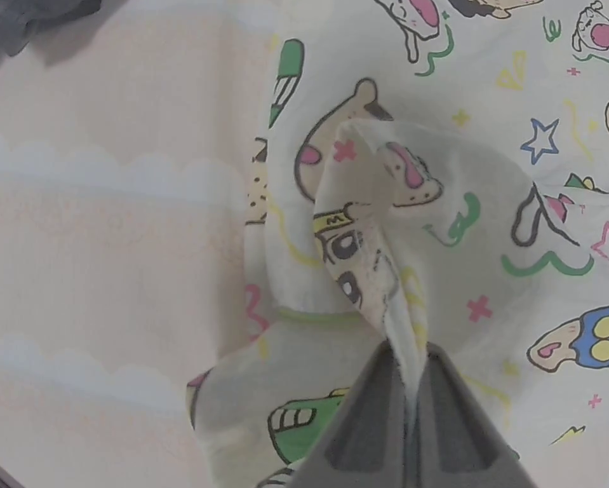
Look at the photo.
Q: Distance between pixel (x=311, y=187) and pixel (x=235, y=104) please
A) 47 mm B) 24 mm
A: A) 47 mm
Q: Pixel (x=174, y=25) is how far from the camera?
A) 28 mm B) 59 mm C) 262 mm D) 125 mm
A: D) 125 mm
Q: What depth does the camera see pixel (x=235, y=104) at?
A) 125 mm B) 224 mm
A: A) 125 mm
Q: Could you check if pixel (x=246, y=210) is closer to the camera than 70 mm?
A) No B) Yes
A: A) No
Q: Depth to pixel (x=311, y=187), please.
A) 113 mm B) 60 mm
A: A) 113 mm
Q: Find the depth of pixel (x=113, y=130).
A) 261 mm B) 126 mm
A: B) 126 mm
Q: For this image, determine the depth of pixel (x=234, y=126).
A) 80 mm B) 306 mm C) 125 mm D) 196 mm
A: C) 125 mm
